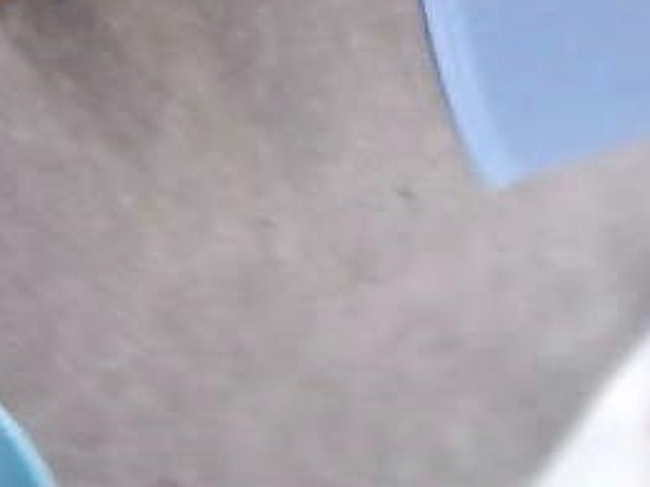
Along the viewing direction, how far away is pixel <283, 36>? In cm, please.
44.6

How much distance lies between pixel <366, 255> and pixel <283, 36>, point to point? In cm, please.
9.1

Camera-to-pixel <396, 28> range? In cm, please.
49.9

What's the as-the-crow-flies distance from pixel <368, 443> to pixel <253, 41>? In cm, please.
15.6

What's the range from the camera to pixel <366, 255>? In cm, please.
44.0

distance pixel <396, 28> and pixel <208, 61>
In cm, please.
11.5

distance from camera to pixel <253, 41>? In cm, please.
43.3

